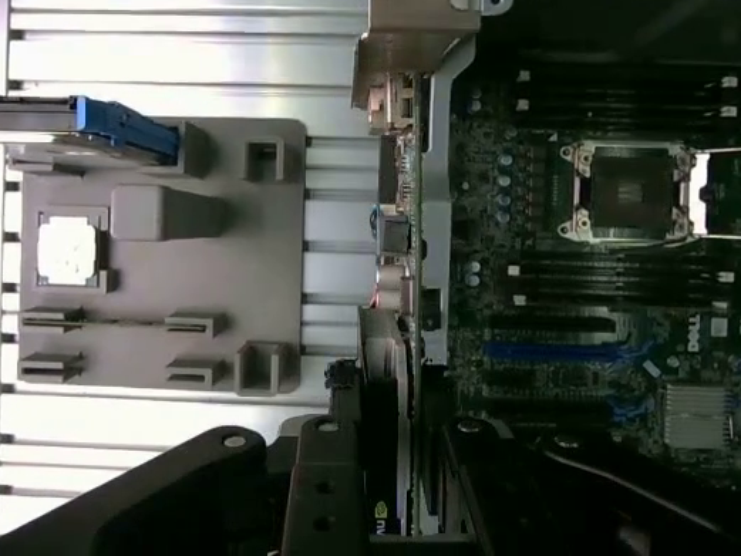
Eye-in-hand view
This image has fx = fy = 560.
Tell me how wide the CPU socket at x=629, y=185 is. Answer: 0.081 m
What's the depth of the motherboard at x=632, y=249 in this frame? Answer: 0.401 m
